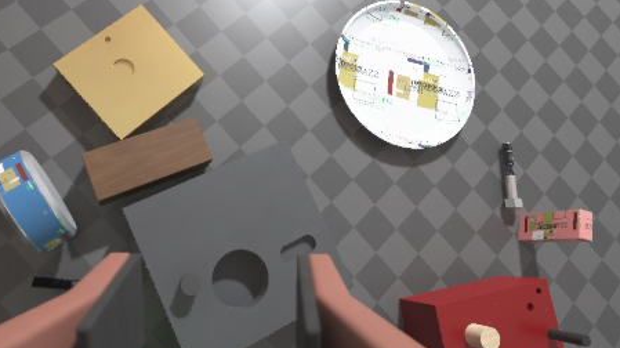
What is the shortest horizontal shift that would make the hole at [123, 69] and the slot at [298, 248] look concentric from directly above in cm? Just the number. 23.6
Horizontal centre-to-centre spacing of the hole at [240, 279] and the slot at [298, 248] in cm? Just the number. 5.8
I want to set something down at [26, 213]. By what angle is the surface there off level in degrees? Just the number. 18
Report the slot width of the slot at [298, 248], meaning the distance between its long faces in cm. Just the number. 1.6
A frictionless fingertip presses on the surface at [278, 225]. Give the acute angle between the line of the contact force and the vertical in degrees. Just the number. 0
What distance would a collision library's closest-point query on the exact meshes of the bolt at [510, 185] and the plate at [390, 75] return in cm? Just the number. 6.0
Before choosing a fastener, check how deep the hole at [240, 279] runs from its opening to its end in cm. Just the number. 2.0
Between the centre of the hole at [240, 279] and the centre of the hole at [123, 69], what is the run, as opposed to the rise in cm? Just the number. 22.5
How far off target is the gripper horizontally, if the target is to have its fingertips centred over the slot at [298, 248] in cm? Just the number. 12.0
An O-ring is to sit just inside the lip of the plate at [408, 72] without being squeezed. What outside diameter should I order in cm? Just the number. 17.9
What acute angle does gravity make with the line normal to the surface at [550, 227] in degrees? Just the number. 90
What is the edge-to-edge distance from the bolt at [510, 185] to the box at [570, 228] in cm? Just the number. 0.9
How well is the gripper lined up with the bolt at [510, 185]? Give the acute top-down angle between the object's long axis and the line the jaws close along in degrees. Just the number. 89
